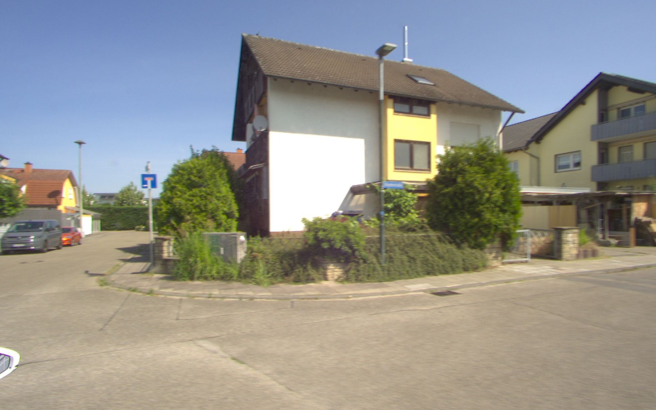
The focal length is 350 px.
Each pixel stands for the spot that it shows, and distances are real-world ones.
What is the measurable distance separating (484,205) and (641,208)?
481 inches

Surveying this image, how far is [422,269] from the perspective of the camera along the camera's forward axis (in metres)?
8.56

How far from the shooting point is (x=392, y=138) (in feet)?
52.2

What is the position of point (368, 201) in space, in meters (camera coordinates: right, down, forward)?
(1.89, -0.14, 16.31)

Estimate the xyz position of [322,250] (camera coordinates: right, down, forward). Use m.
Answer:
(-0.13, 0.99, 8.03)

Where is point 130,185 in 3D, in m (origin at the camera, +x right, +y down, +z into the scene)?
(-41.74, -3.81, 75.37)

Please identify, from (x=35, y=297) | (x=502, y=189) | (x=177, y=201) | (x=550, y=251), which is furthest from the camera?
(x=177, y=201)

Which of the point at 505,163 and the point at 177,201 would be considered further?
the point at 177,201

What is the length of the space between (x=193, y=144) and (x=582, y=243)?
19667mm

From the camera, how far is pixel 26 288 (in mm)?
8334

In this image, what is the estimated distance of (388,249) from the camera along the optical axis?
8571 mm

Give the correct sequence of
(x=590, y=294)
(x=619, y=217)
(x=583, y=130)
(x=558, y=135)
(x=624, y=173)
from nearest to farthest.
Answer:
(x=590, y=294) < (x=619, y=217) < (x=624, y=173) < (x=583, y=130) < (x=558, y=135)

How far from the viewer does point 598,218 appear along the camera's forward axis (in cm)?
1691

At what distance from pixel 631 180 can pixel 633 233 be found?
12123 mm

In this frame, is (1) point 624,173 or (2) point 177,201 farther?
(1) point 624,173

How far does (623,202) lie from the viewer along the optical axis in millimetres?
16822

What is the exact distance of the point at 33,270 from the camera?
38.5 feet

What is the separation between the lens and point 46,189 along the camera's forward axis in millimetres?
44914

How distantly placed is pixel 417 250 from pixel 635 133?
2317 cm

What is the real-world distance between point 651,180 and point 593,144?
13.6ft

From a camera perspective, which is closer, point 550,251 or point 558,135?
point 550,251

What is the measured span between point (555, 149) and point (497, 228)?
77.8 feet

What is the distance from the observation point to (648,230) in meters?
15.4
